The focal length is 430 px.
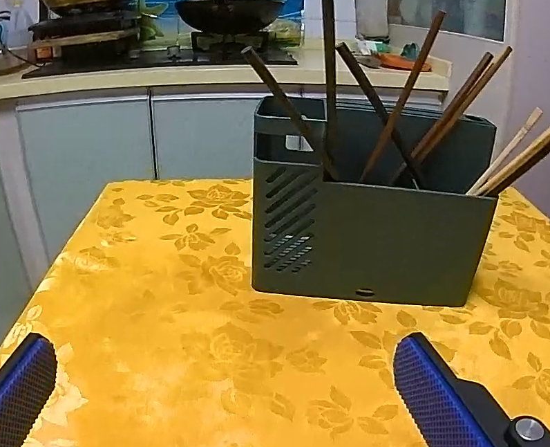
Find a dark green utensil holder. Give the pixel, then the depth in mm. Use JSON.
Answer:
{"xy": [367, 240], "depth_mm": 352}

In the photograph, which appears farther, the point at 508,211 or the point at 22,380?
the point at 508,211

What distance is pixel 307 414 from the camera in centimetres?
27.0

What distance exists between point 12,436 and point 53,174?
1094mm

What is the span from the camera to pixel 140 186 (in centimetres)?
58.7

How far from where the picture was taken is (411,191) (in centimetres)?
32.6

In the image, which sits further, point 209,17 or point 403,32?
point 403,32

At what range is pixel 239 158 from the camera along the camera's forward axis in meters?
1.055

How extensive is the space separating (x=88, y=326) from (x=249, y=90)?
0.771m

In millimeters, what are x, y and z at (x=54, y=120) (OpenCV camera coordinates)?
(-547, -261, 947)

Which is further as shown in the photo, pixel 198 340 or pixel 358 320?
pixel 358 320

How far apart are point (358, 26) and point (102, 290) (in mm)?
1354

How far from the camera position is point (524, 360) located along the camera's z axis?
1.020 feet

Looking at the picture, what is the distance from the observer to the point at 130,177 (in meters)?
1.045

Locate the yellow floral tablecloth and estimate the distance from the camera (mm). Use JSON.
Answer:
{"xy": [223, 439], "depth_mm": 248}

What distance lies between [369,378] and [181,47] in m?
1.242

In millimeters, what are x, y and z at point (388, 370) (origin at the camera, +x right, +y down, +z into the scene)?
(90, 112, 307)

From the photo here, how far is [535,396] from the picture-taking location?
274 millimetres

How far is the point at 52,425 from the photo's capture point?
237 millimetres
